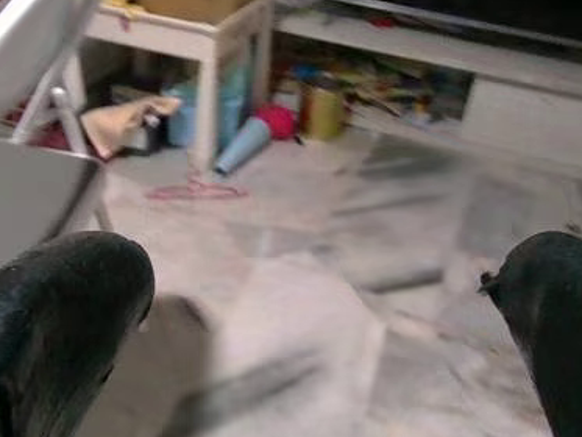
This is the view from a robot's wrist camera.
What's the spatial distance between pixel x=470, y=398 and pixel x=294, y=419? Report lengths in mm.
Just about 315 mm.

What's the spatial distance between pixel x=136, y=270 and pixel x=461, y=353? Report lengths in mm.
Just about 1177 mm.

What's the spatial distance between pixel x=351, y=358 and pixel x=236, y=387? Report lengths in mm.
Just about 222 mm.

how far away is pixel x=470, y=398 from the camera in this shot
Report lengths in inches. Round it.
It's about 44 in away.

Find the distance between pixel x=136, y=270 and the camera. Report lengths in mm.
That's 100 mm.

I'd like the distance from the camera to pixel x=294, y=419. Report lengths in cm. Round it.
The camera is 102 cm from pixel x=294, y=419.

